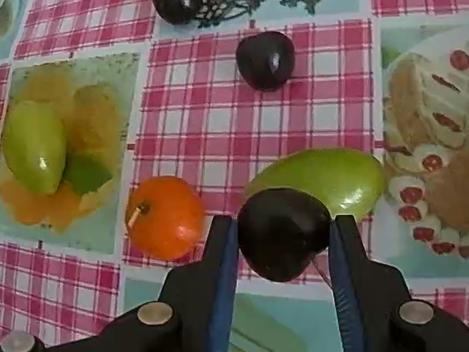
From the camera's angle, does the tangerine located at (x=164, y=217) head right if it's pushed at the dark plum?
Yes

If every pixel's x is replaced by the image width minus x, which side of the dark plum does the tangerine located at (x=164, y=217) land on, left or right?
Right

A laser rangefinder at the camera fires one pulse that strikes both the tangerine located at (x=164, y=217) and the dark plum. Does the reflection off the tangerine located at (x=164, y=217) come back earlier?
No

